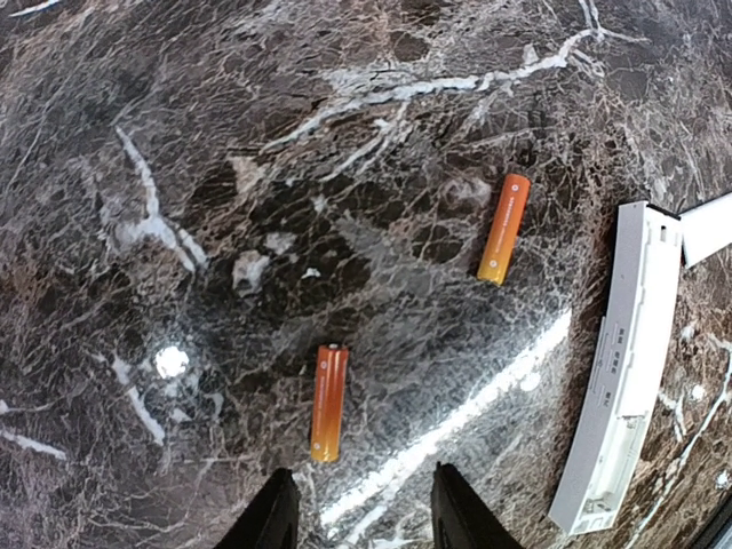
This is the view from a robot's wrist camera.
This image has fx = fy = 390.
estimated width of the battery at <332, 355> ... 0.010 m
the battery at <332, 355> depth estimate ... 0.135 m
